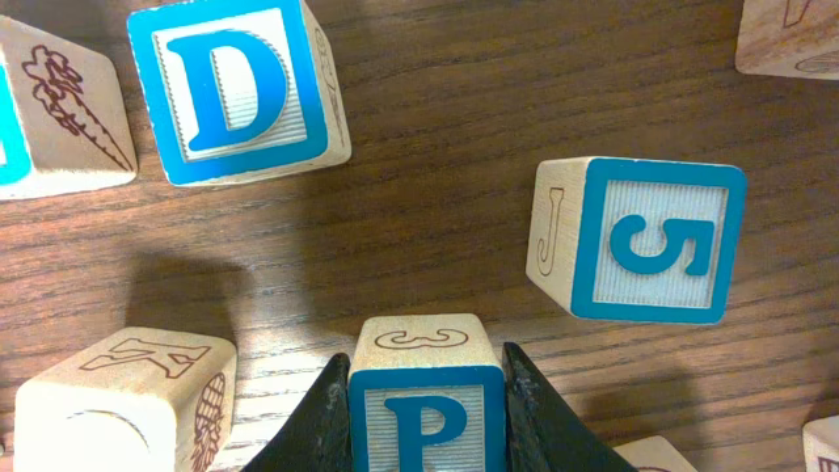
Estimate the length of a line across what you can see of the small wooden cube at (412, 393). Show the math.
Real size: about 2.9 cm
Edge pixels: (349, 393), (504, 393)
Size in pixels = 504 - 349 = 155 px
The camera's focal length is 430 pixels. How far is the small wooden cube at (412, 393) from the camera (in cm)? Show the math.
Depth = focal length * real size / size in pixels = 430 * 2.9 / 155 = 8.0 cm
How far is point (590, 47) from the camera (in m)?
0.10
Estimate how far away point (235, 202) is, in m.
0.10
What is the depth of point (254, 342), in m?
0.11
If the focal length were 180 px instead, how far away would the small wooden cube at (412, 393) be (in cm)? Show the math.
Depth = focal length * real size / size in pixels = 180 * 2.9 / 155 = 3.4 cm
